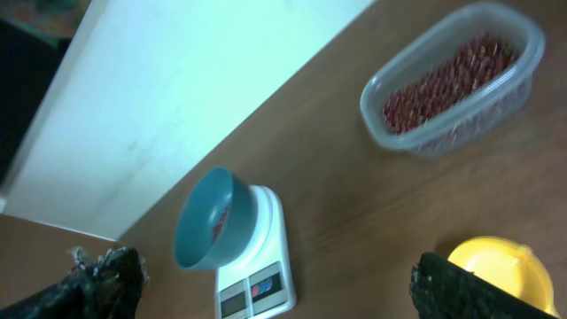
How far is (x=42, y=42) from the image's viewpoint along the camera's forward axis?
56.9cm

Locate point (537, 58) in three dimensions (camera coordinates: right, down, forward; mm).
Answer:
(206, -81, 230)

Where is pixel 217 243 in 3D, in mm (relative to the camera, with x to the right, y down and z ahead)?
(-86, 114, 388)

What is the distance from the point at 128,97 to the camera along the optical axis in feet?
2.214

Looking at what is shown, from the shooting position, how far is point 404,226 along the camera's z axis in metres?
0.319

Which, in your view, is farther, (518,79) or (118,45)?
(118,45)

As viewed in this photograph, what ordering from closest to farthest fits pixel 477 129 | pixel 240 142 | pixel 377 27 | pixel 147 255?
pixel 477 129, pixel 377 27, pixel 240 142, pixel 147 255

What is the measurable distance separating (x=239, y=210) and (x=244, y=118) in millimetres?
384

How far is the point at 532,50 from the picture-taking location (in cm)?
23.0

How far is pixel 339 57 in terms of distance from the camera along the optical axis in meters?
0.560

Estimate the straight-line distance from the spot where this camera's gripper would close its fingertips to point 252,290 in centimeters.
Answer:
36.3

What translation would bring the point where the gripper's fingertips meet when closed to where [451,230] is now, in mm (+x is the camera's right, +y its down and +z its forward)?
(169, 36, 188)

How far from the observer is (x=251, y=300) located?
413 millimetres

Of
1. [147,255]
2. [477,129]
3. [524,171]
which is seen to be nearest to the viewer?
[524,171]

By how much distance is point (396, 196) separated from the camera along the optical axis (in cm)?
34.1

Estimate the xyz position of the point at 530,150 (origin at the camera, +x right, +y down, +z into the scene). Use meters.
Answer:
(0.231, -0.008, 0.264)

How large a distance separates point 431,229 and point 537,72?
0.193 m

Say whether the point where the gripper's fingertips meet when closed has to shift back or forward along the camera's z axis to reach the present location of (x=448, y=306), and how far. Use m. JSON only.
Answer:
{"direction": "back", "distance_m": 0.017}

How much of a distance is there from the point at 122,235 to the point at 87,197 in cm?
23.0

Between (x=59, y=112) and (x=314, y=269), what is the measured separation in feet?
2.302

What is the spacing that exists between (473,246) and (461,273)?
206 mm

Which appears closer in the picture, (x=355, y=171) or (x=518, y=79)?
(x=518, y=79)

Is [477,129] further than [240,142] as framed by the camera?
No

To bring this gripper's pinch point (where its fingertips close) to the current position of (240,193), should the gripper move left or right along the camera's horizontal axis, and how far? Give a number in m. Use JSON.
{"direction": "left", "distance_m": 0.059}

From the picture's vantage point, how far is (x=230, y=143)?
2.444 feet

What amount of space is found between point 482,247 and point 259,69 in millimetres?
545

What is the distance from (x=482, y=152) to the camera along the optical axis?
0.293 meters
